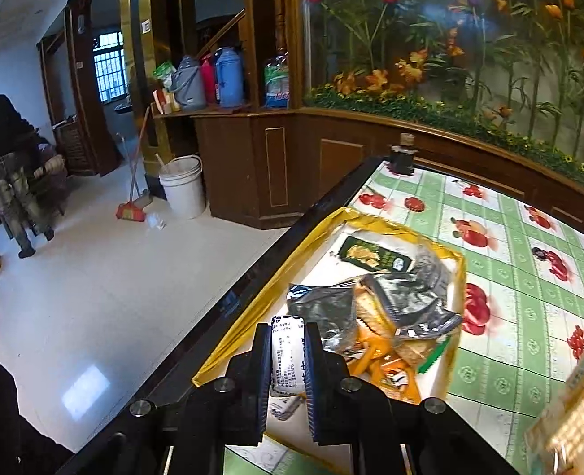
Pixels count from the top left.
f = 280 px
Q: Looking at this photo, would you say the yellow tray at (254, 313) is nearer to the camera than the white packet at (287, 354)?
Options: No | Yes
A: No
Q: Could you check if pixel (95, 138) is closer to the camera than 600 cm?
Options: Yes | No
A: Yes
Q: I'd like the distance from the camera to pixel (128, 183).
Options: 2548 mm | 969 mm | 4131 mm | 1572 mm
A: 2548 mm
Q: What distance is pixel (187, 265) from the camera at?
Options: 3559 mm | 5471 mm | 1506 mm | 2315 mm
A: 1506 mm
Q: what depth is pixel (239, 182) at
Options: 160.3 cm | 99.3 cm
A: 160.3 cm
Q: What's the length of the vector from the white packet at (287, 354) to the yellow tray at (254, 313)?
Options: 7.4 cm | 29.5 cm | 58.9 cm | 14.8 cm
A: 14.8 cm
